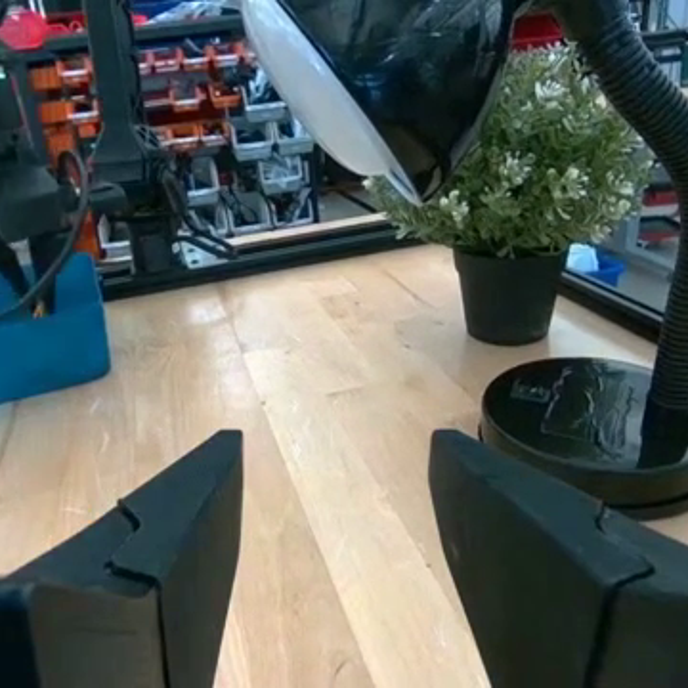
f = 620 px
Q: Gripper needs to go left or right to reach the lamp at <383, 65>?
A: right
Q: How much do I need to move up or down, in my own frame, to center the gripper on the lamp at <383, 65>? I need it in centimeters.
A: 7.2cm up
